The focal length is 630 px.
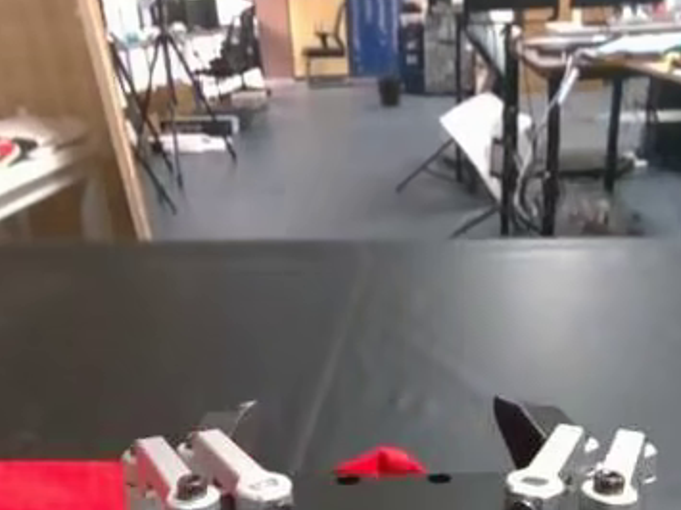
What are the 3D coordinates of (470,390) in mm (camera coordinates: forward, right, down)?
(377, 78, 81)

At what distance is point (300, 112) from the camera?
585.3 cm

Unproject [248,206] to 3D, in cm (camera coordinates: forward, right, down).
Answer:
(346.4, -50.2, -26.6)

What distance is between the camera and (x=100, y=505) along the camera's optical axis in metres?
0.300

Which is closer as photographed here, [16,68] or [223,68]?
[16,68]

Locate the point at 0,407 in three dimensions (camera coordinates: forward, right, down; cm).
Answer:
(40.0, -21.6, 9.7)

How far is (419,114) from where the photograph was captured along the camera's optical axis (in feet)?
17.517

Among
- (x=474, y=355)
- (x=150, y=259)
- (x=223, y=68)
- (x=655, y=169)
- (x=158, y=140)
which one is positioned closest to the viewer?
(x=474, y=355)

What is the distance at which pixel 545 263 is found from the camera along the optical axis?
529mm

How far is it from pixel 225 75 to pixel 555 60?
4.627m

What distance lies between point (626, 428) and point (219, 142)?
4740 mm

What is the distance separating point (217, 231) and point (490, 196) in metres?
1.386

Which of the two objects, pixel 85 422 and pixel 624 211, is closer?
pixel 85 422

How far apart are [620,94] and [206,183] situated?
239.1 centimetres

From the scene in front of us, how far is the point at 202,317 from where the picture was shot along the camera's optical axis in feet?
1.607

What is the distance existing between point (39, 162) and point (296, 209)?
2252 mm

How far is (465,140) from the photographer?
10.212 feet

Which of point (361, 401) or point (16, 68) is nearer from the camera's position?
point (361, 401)

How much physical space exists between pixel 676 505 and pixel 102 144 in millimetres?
1191

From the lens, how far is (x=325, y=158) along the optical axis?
13.935ft

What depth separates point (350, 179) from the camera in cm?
376.7

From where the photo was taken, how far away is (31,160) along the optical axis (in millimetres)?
1089

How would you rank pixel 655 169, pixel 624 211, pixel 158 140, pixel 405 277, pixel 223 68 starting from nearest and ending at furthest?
pixel 405 277 → pixel 624 211 → pixel 655 169 → pixel 158 140 → pixel 223 68
